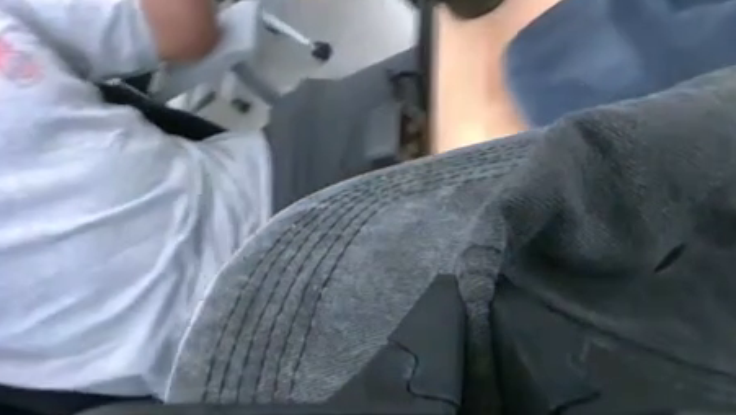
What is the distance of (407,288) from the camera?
11.3cm

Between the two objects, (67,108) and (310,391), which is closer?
(310,391)

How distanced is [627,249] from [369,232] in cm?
6.1

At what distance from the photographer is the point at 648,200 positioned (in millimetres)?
118

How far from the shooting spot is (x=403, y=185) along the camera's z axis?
0.13 metres

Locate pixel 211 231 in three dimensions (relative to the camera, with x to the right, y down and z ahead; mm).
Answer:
(-175, 27, 613)

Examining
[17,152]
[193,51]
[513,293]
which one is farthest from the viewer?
[193,51]

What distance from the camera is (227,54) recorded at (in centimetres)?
69.3

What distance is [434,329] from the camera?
0.255ft

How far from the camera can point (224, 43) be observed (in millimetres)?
686

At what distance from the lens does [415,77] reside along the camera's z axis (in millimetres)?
436

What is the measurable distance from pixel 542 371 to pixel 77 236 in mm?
557

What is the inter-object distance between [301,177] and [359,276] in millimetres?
538

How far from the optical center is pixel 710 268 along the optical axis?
134 millimetres

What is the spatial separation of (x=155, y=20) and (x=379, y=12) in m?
1.14

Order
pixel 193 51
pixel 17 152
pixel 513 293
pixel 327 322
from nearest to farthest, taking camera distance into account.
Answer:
pixel 513 293 < pixel 327 322 < pixel 17 152 < pixel 193 51

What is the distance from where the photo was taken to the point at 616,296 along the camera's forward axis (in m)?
0.12

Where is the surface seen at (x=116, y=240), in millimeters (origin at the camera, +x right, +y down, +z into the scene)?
(-251, 34, 554)

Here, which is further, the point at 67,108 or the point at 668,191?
the point at 67,108

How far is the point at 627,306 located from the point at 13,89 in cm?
58.7

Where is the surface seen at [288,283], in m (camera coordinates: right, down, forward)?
(-0.017, 0.017, 0.118)
